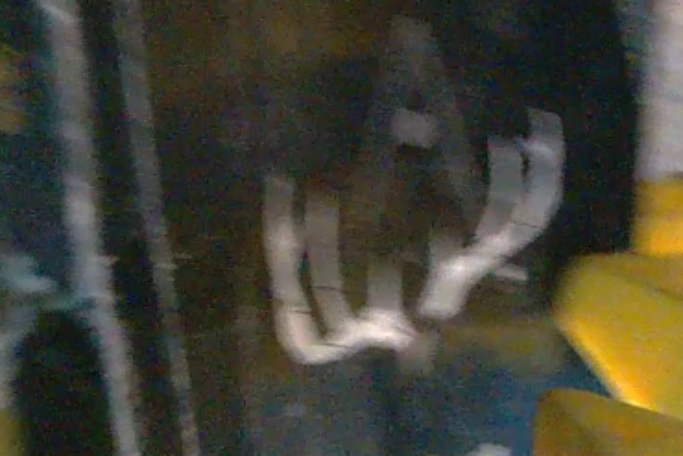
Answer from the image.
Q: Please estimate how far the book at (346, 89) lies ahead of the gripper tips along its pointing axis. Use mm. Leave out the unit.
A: 38
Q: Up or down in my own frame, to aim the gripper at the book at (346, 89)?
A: up
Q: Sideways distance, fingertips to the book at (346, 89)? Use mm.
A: 1 to the right
